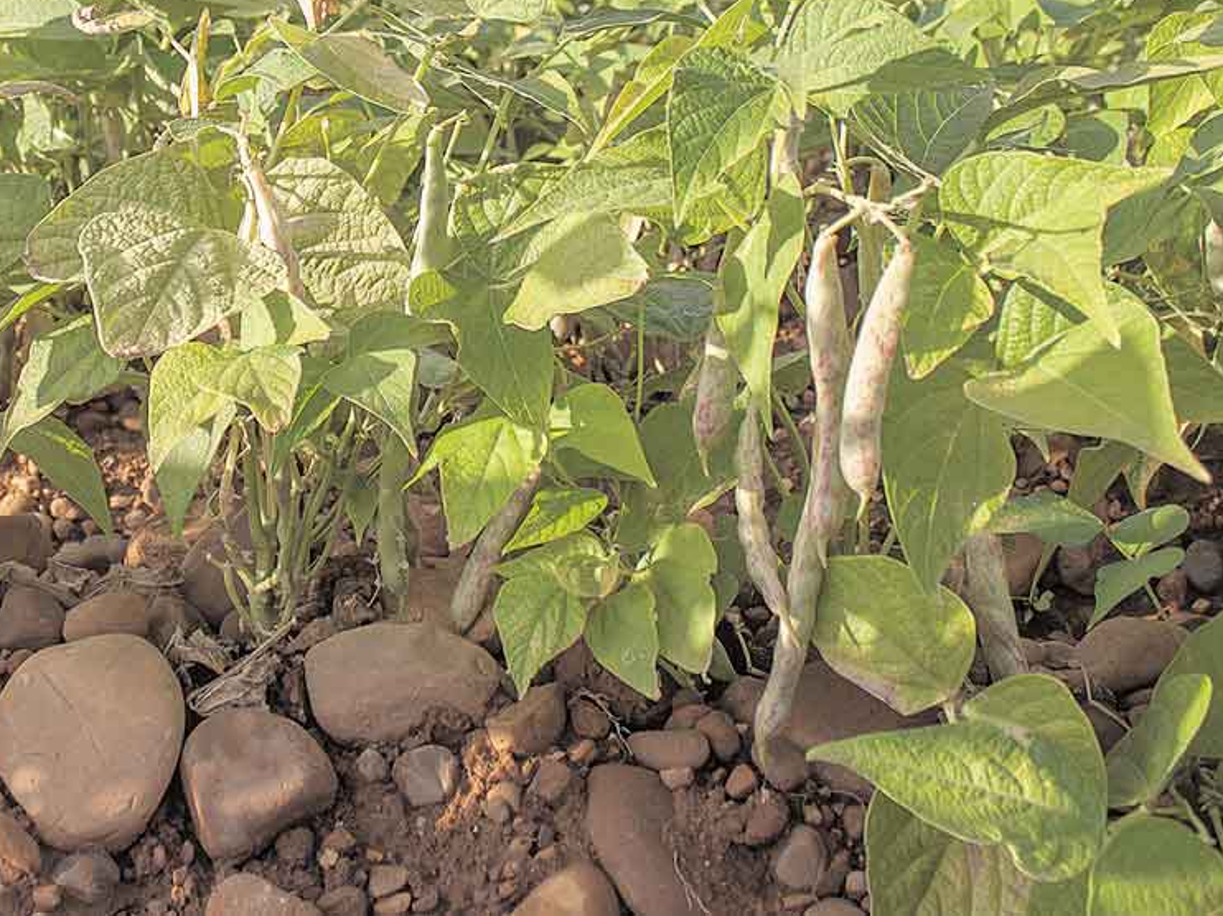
[request] I need the width of the green leaf at (999,776). In cm, please. Answer in a sentence.
[reply] The width of the green leaf at (999,776) is 6.1 cm.
[request] Give me the width of the bean pod at (874,373), please. In cm, please. Answer in a sentence.
[reply] The breadth of the bean pod at (874,373) is about 1.5 cm.
[request] Give an estimate of the overall length of the green leaf at (999,776). In cm, please. Answer in a sentence.
[reply] A ruler laid along the green leaf at (999,776) would read about 10.8 cm.
[request] Please tell me how long the bean pod at (874,373) is. In cm, please. Answer in a sentence.
[reply] In real life, the bean pod at (874,373) is about 9.3 cm long.
